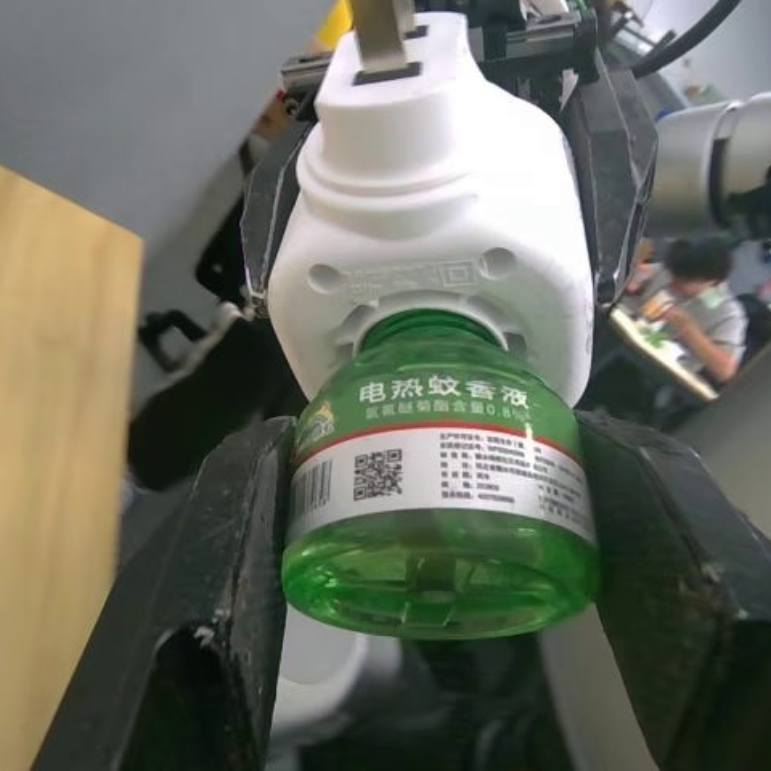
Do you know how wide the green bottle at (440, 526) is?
The green bottle at (440, 526) is approximately 3.7 centimeters in width.
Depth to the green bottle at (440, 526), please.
The z-distance from the camera to the green bottle at (440, 526) is 6.9 centimeters.
